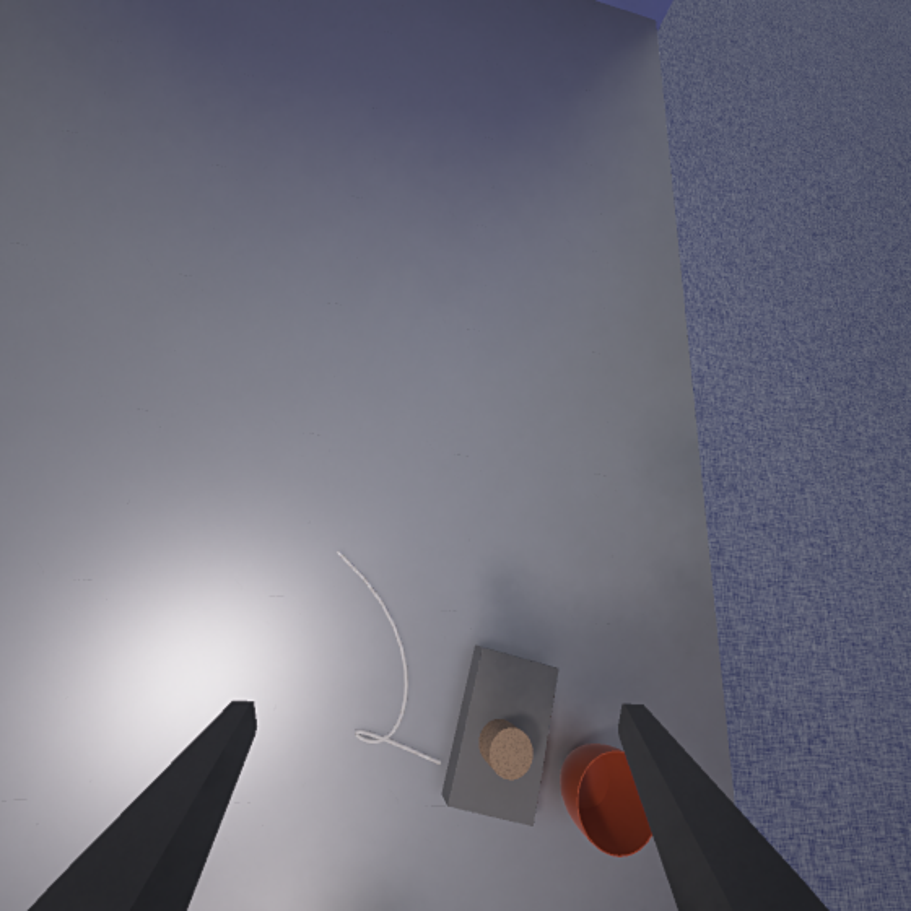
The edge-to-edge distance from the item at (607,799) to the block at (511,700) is 0.7 inches.
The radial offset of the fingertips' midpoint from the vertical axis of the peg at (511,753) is 4.9 inches.
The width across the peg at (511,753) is 1.4 inches.
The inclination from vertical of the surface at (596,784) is 90°.
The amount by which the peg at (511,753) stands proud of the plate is 1.3 inches.
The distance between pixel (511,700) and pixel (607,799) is 5.0 inches.
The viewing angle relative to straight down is 22°.
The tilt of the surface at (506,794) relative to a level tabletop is 0°.
